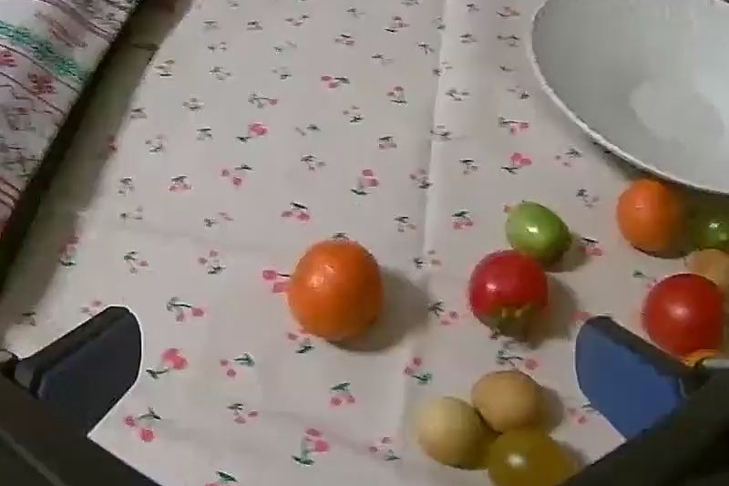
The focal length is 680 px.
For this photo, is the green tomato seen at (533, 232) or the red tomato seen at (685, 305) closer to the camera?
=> The red tomato
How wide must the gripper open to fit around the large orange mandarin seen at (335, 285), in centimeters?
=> 4.0 centimeters
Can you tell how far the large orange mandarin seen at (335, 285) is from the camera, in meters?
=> 0.273 meters
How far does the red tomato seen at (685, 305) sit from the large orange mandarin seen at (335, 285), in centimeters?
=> 15.3 centimeters
